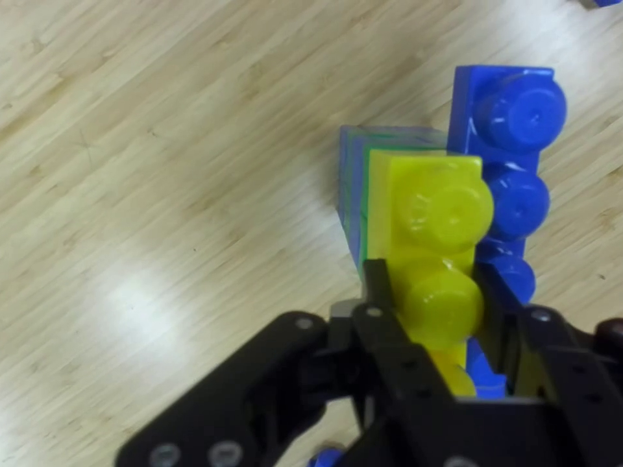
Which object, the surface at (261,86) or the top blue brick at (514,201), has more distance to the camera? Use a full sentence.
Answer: Between the surface at (261,86) and the top blue brick at (514,201), the more distant from the lens is the surface at (261,86).
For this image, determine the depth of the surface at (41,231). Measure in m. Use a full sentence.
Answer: Seen from the camera, the surface at (41,231) lies at a depth of 0.336 meters.
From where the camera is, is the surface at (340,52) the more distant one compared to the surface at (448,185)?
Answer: Yep
